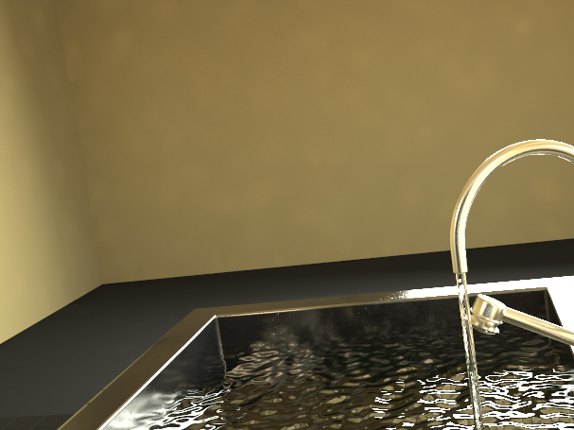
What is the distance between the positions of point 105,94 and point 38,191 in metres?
1.07

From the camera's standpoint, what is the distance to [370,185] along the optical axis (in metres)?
6.46

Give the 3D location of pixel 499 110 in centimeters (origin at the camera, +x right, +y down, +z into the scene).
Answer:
(157, -77, 617)

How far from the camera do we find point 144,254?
6.93 metres

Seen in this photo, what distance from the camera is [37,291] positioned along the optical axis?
19.7 ft

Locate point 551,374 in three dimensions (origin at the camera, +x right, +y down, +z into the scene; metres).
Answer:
(0.58, 0.35, 1.85)

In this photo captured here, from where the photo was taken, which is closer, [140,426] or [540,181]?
[140,426]

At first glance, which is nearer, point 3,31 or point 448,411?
point 448,411

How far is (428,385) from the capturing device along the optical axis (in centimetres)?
189

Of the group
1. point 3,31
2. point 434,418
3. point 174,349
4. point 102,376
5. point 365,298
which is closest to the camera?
point 434,418

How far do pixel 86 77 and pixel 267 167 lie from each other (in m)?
1.66

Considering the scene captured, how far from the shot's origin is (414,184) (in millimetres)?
6387

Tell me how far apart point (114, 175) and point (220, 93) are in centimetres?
113

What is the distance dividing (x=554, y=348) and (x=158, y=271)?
5.21 metres

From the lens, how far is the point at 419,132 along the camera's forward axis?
249 inches

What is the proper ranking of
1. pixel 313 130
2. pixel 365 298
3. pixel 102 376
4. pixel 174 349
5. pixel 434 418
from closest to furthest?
pixel 434 418, pixel 174 349, pixel 365 298, pixel 102 376, pixel 313 130

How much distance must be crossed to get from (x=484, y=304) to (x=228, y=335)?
1.17 meters

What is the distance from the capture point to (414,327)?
2221 millimetres

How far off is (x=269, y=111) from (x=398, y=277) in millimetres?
1702

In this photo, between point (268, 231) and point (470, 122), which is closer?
point (470, 122)

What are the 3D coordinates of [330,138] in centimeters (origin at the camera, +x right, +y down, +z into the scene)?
(34, -59, 646)

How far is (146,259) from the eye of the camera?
694 cm

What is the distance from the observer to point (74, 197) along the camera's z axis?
6719 mm
